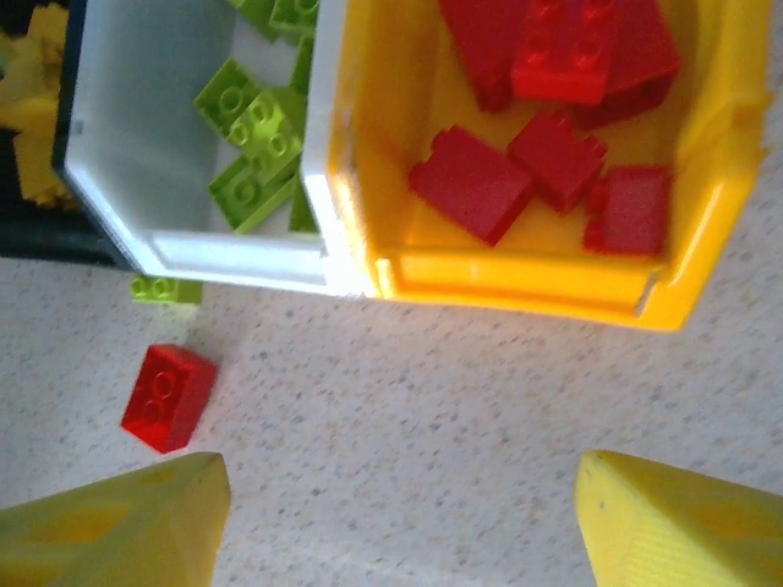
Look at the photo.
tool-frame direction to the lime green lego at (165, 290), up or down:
down
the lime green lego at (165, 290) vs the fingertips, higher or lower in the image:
higher
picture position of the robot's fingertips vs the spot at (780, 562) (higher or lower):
higher
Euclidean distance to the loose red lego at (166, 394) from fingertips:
7.6 in
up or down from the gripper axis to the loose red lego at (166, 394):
down
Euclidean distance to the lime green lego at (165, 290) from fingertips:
7.9 in
